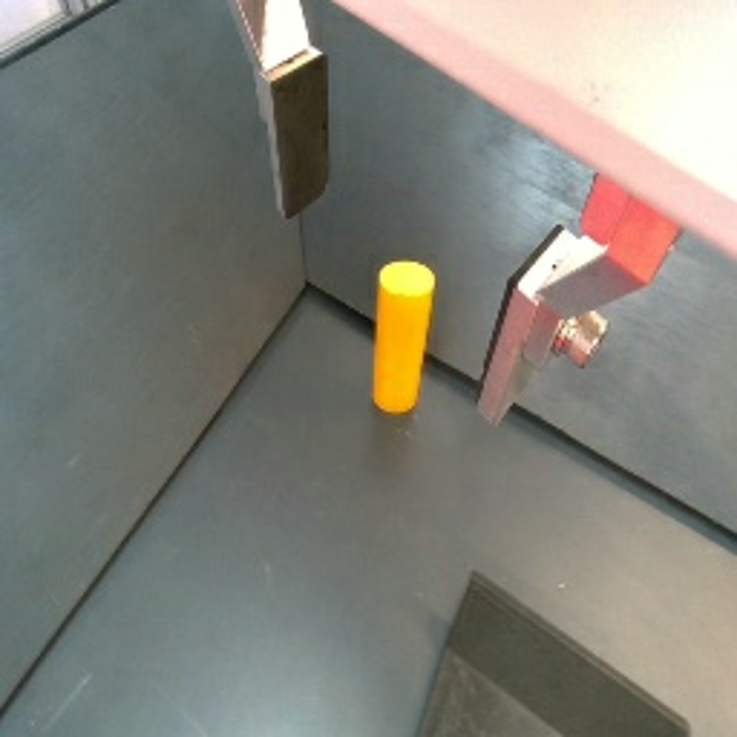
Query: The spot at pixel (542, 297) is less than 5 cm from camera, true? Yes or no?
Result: no
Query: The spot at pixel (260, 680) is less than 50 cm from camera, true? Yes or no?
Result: yes
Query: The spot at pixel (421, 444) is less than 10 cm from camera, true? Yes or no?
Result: no
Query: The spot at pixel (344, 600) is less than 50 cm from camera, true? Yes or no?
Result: yes
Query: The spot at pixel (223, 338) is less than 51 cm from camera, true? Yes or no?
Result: yes
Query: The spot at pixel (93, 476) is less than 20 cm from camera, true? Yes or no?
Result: no
